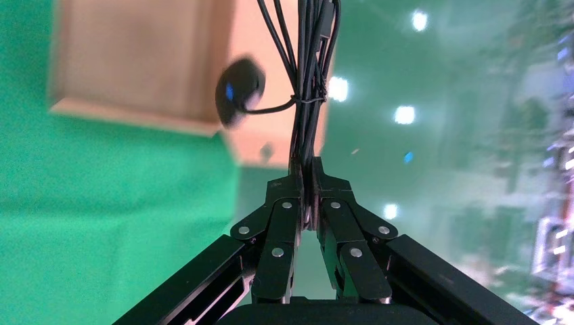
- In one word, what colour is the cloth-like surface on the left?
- Green
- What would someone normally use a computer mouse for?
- Moving a computer's cursor and clicking
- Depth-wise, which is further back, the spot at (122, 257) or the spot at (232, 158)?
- the spot at (232, 158)
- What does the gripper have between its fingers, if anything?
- It is holding a bundle of thin black cable.
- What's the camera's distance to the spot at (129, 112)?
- roughly 35.2 cm
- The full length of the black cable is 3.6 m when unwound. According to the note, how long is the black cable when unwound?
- 3.6 m
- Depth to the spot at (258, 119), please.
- roughly 45.1 cm
